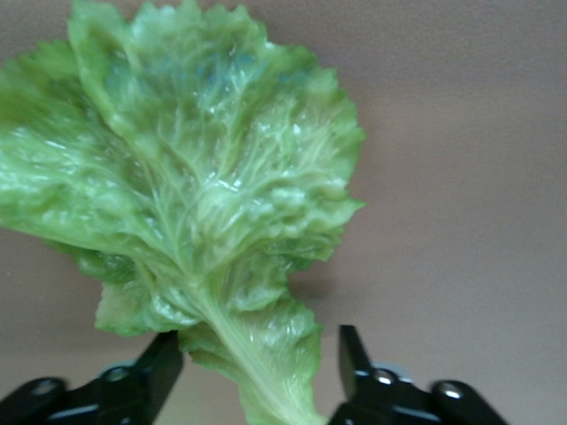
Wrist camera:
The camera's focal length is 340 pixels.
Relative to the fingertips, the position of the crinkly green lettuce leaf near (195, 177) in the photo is higher.
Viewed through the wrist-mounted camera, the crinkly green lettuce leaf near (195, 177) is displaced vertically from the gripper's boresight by 7.7 cm up.
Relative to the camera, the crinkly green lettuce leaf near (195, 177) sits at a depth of 9.9 cm.
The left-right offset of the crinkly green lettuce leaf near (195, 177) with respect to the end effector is 1.6 cm to the left.
